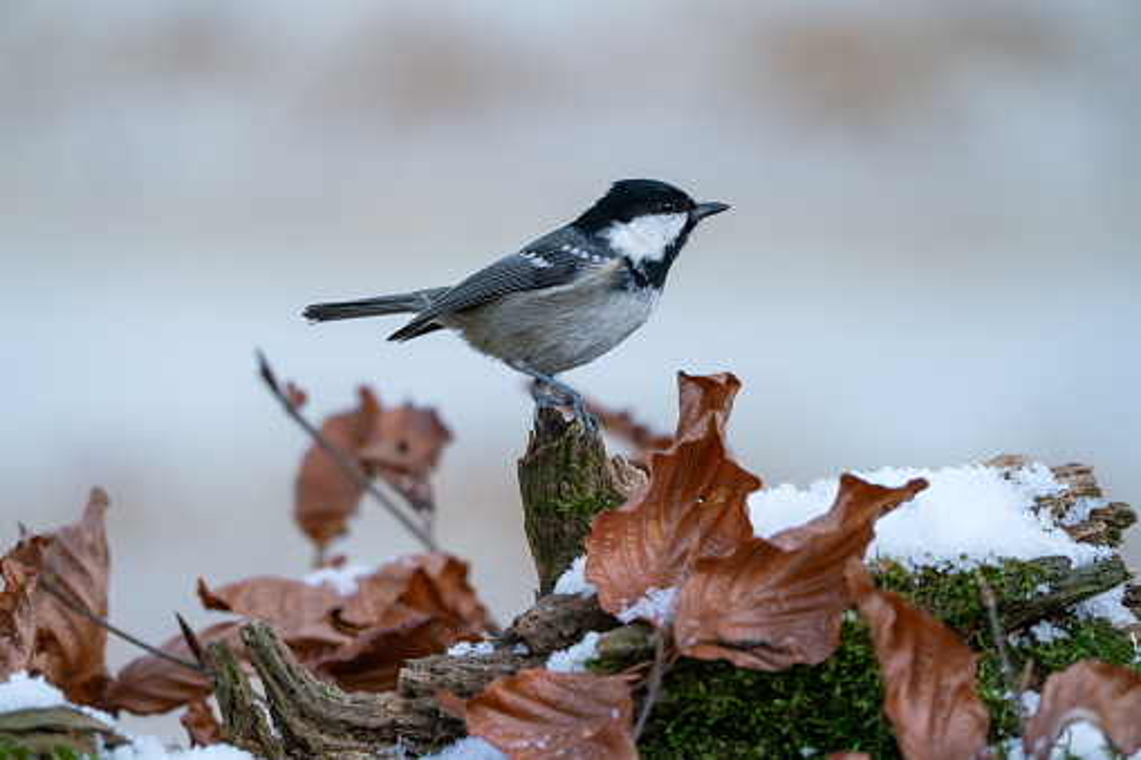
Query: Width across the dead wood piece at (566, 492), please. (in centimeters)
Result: 2.5
